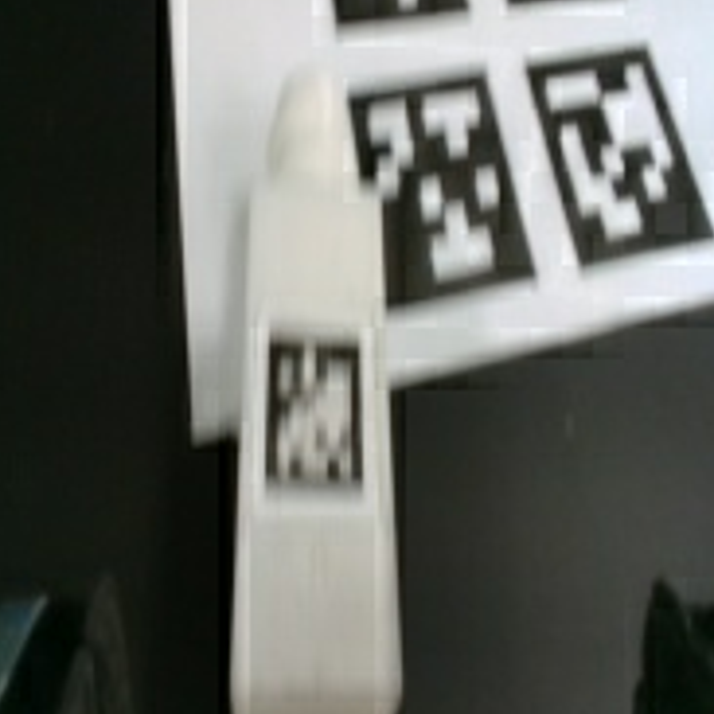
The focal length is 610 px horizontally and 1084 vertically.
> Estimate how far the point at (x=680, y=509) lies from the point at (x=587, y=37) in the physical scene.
98 mm
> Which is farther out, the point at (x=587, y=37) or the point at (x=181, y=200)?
The point at (x=587, y=37)
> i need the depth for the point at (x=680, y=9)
222 mm
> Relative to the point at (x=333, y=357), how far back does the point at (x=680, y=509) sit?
34 mm
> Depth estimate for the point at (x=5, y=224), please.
162 mm
